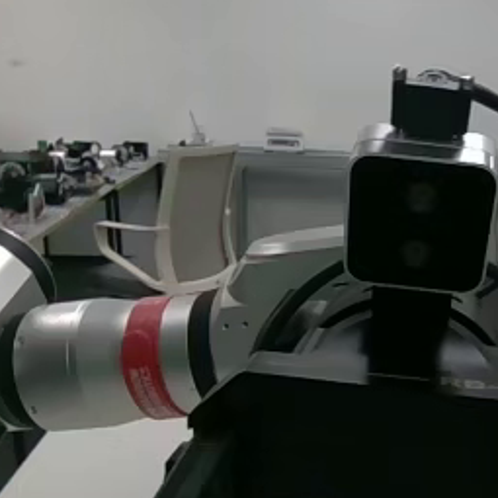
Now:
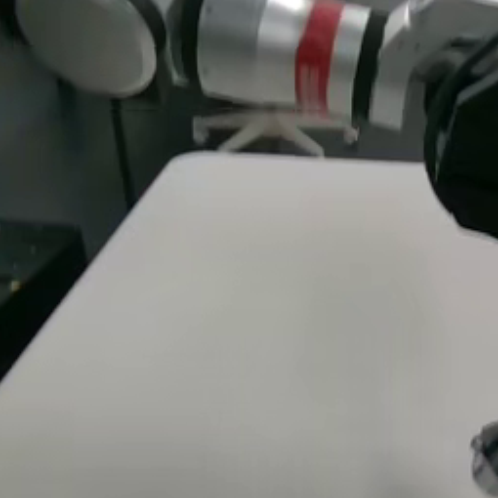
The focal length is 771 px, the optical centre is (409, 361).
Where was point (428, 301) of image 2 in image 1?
out of view
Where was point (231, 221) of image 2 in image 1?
[113, 491]
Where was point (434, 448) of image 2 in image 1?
out of view
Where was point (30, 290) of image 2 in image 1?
out of view
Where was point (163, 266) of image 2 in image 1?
out of view
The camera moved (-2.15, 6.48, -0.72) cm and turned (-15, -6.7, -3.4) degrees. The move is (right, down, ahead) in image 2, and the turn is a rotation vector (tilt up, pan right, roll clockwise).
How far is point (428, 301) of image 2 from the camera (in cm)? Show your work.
Same point in image 1: out of view, so can't triangulate
Estimated depth ≈ 81.2 cm
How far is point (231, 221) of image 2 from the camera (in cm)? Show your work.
Same point in image 1: (113, 491)
Lens distortion: small
Corrected for the turn = (113, 491) rotated by (15, 6.7, 3.4) degrees = (213, 272)
Parallax in y = 272 − 221 = 51 px
Pixels from centre = 272 − 361 = -89 px
Depth = (focal length × move down − pixels from centre × move ahead) ÷ parallax = (771 × 6.48 − (-89) × (-0.72)) ÷ 51 = (4996.08 − 64.08) ÷ 51 = 4932 ÷ 51 = 96.7 cm
